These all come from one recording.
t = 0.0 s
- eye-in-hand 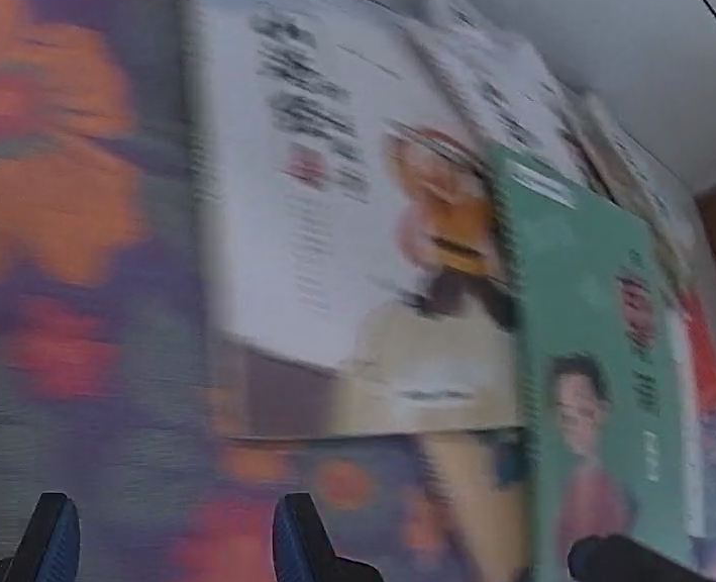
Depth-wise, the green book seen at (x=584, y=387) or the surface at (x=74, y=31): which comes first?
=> surface at (x=74, y=31)
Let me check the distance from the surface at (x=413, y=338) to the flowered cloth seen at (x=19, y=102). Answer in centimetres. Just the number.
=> 17.0
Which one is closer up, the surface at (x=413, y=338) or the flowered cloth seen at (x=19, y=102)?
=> flowered cloth seen at (x=19, y=102)
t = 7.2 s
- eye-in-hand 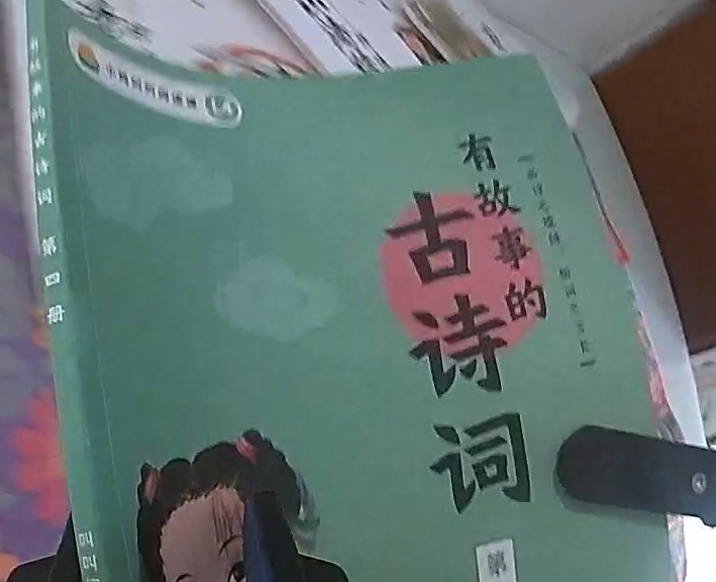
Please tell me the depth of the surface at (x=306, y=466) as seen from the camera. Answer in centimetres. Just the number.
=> 14.0
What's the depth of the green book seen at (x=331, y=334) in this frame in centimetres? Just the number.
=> 15.5
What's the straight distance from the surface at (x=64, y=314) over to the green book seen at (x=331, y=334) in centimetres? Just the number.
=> 7.2
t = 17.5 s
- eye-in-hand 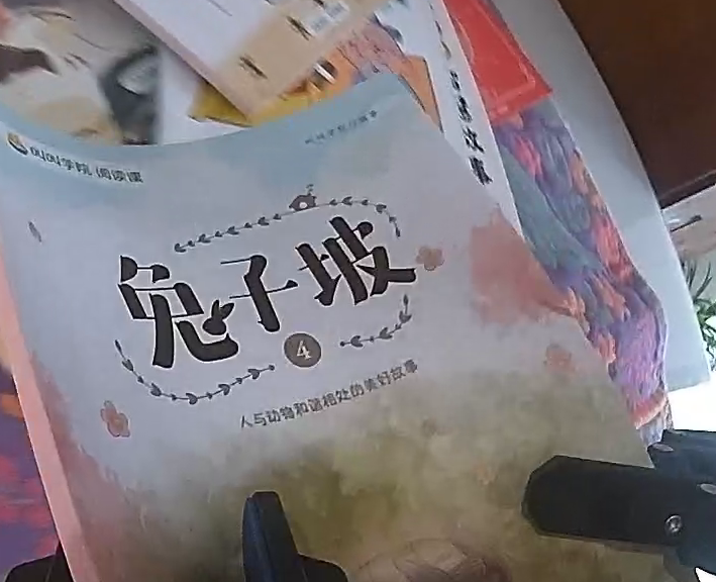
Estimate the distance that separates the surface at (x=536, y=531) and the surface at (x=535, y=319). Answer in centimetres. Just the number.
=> 6.4
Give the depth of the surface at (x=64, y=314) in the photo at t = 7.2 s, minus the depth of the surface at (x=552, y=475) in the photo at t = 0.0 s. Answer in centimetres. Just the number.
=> -16.5
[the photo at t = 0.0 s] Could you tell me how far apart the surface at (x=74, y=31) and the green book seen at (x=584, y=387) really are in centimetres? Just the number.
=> 27.7
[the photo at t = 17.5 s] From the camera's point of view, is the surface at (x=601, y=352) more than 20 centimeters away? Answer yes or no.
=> Yes.
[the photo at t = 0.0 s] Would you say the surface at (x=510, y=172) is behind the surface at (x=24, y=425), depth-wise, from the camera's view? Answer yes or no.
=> Yes.
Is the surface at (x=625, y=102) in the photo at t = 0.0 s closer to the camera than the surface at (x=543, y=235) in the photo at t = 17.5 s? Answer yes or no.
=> No.
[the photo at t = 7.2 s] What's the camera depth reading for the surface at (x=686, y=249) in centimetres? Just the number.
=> 66.8
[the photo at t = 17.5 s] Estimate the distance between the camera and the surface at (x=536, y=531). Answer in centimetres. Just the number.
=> 16.0
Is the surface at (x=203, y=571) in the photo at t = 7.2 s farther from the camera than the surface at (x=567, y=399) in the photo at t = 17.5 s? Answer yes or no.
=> No.
